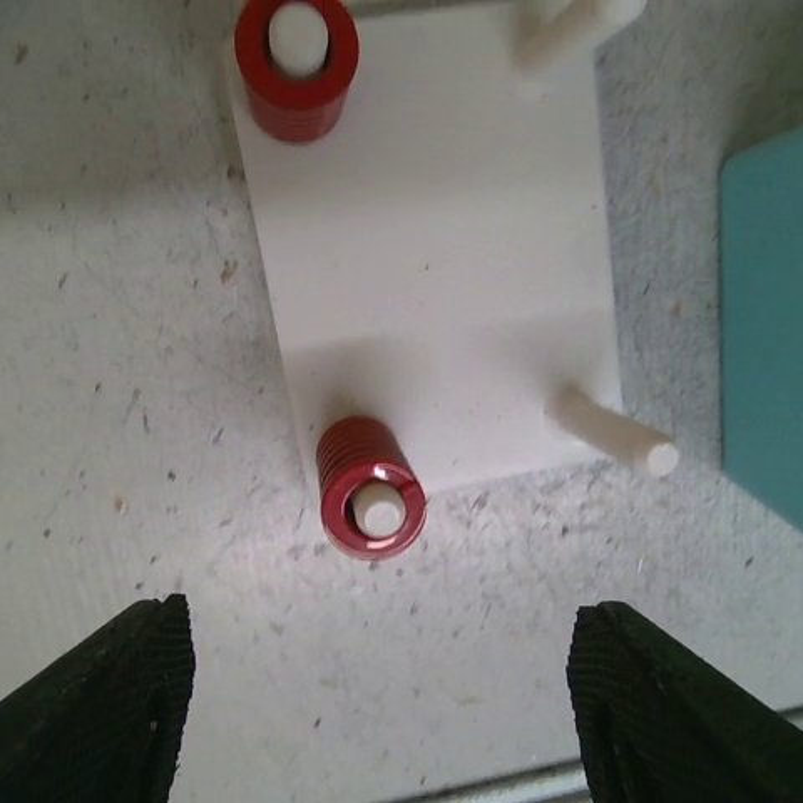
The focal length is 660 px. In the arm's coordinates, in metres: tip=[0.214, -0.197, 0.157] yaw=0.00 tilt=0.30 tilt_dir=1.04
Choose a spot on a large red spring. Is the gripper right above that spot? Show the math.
Large red spring: at (358, 455)
Spot straight below the gripper: (344, 474)
Offset right in the picture ≈ 0.005 m
Offset up in the picture ≈ 0.002 m
Picture right, in the arm's axes = (cos(yaw), sin(yaw)) = (cos(0.00), sin(0.00)) = (1.000, 0.000)
Picture up, in the arm's axes = (-sin(yaw), cos(yaw)) = (0.000, 1.000)
Move = offset right · picture right + offset up · picture up = 0.005 · (1.000, 0.000) + 0.002 · (0.000, 1.000) = (0.005, 0.002) m
New position = tip + move = (0.214, -0.197) + (0.005, 0.002) = (0.219, -0.195) m
Length of the move = √(0.005² + 0.002²) = 0.005 m
Lined up (within 0.02 m)? 0.005 < 0.02, so yes
